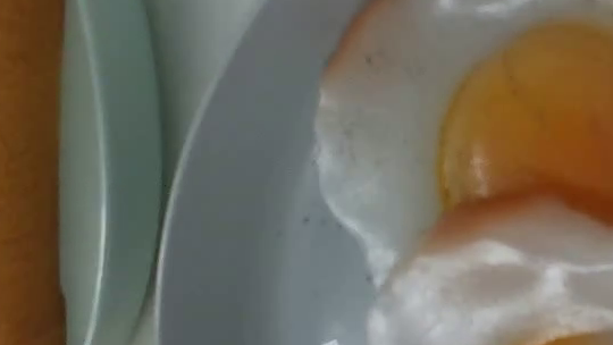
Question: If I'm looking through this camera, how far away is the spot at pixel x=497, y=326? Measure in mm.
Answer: 132 mm

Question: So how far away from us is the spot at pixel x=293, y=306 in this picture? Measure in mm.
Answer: 180 mm

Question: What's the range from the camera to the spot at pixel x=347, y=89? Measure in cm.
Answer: 15.0 cm

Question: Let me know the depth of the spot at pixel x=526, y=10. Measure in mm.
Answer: 135 mm

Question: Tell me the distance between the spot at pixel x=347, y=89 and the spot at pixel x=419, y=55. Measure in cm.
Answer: 1.2 cm

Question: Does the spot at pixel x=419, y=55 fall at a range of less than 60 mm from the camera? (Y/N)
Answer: N

